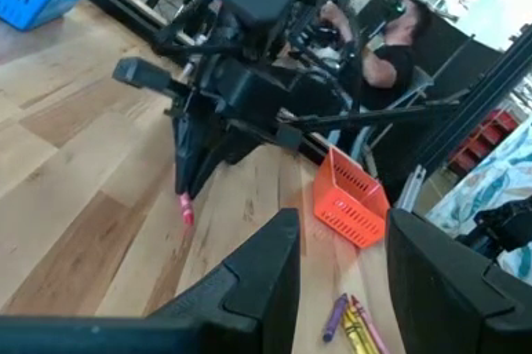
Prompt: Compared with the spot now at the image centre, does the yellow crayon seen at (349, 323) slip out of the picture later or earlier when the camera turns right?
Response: later

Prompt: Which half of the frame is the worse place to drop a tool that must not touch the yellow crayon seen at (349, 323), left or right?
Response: right

